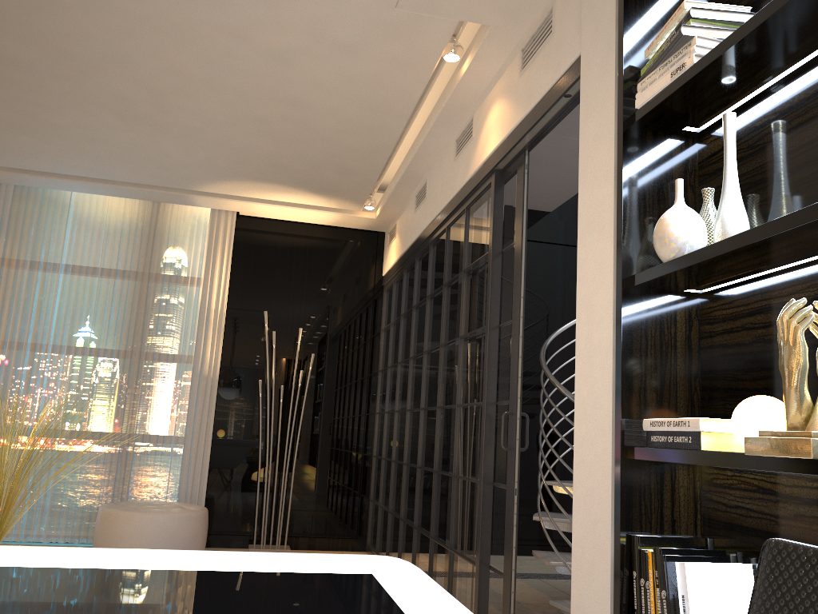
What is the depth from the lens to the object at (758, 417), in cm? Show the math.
Edges: (732, 427), (785, 407)
Actual size across the view ≈ 12.1 cm
Apparent size = √((785 - 732)² + (427 - 407)²) = 57 px
Focal length ≈ 710 px
Distance from the camera = focal length × actual size / apparent size = 710 × 12.1 / 57 = 150.7 cm
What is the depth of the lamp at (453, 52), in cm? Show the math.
Edges: (456, 37), (445, 61)
Actual size across the view ≈ 12.4 cm
Apparent size = √((456 - 445)² + (61 - 37)²) = 26 px
Distance from the camera = focal length × actual size / apparent size = 710 × 12.4 / 26 = 338.6 cm
